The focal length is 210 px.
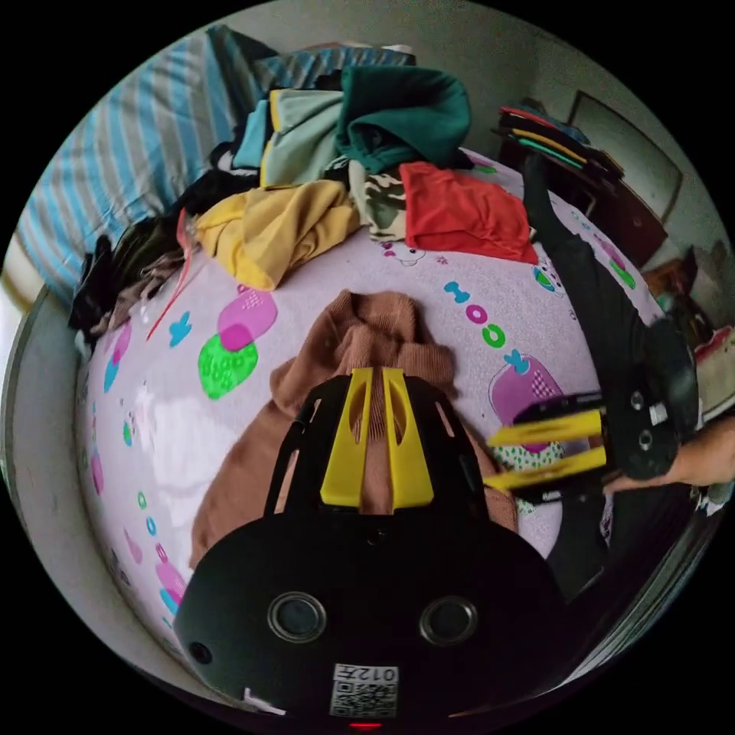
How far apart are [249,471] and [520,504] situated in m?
0.405

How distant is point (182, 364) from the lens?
0.350 meters

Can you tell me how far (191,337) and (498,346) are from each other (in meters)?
0.606

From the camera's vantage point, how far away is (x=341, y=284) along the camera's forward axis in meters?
0.379

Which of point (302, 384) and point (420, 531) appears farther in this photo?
point (302, 384)

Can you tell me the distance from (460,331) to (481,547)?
335mm

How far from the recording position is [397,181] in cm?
35.6

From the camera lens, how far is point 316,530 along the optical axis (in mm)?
48

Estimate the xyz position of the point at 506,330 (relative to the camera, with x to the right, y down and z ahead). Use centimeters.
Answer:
(23.8, -7.8, 33.0)

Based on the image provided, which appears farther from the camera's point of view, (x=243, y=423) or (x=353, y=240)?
(x=353, y=240)

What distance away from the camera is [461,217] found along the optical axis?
34.7 cm

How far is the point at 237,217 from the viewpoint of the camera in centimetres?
39.1

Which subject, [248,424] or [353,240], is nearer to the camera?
[248,424]

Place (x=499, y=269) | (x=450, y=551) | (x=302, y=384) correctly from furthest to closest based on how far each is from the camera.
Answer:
(x=499, y=269) → (x=302, y=384) → (x=450, y=551)

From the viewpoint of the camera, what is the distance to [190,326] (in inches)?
14.99

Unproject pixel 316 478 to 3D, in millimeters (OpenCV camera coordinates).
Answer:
(-18, 35, 67)

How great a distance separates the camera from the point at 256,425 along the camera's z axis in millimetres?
297

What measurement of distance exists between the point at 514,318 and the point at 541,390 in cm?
14.0

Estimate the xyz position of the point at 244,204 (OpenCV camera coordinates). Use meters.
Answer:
(-0.314, -0.424, 0.381)

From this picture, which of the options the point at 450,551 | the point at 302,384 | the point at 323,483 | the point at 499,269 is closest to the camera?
the point at 450,551

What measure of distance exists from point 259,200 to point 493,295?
1.804 feet

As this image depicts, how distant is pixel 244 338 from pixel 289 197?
1.025 ft

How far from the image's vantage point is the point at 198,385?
0.331 metres
